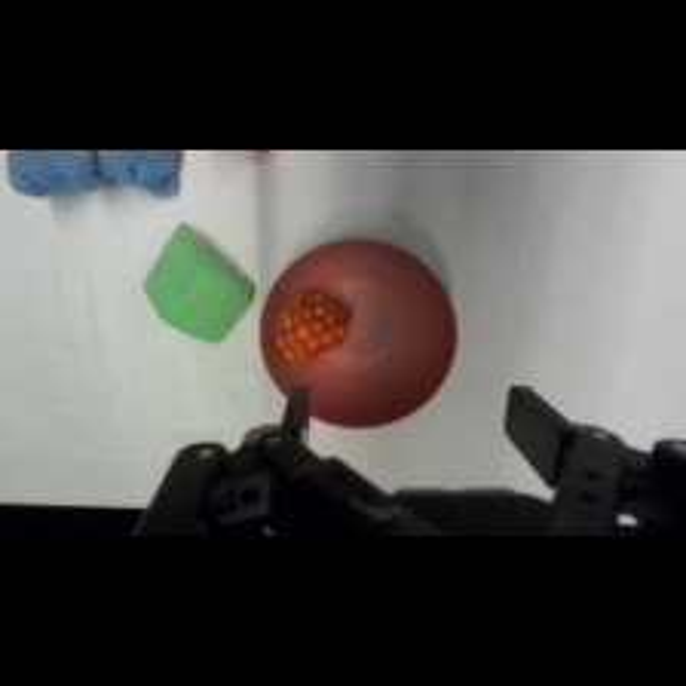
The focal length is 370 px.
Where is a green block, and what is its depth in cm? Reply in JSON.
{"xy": [197, 283], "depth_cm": 33.9}
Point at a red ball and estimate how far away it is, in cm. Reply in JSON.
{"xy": [310, 326], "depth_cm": 32.9}
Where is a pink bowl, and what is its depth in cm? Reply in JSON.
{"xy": [402, 356], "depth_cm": 37.5}
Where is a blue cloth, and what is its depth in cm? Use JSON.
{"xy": [96, 169], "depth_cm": 31.7}
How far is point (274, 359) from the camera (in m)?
0.35
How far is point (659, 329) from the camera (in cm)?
35.8
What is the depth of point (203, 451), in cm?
10.3
